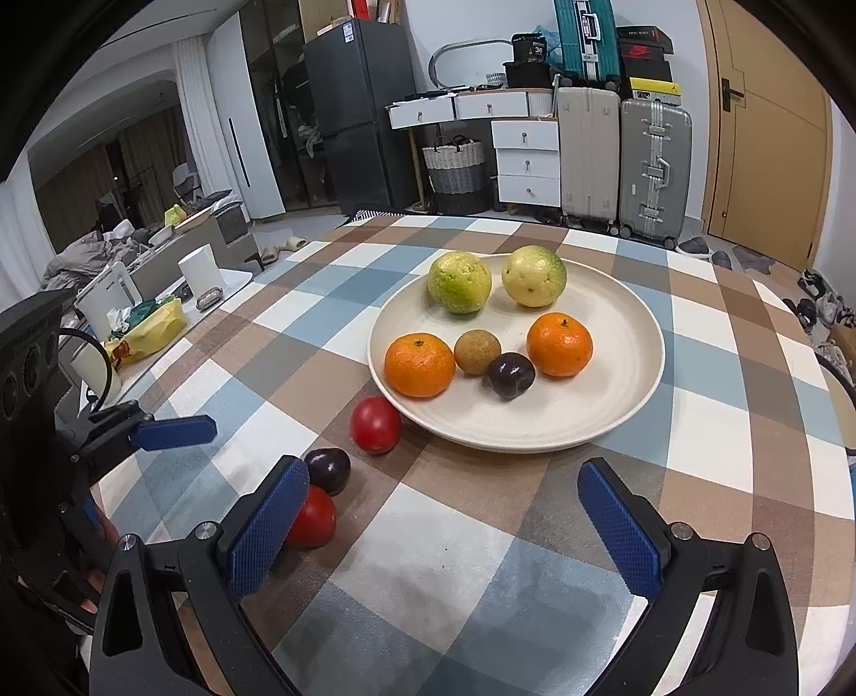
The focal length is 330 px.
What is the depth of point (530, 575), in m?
0.132
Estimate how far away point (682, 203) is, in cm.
120.9
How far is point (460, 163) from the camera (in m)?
1.755
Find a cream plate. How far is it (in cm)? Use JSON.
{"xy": [560, 414], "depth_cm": 19.6}
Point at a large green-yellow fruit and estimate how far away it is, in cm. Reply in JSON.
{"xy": [533, 271], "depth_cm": 24.6}
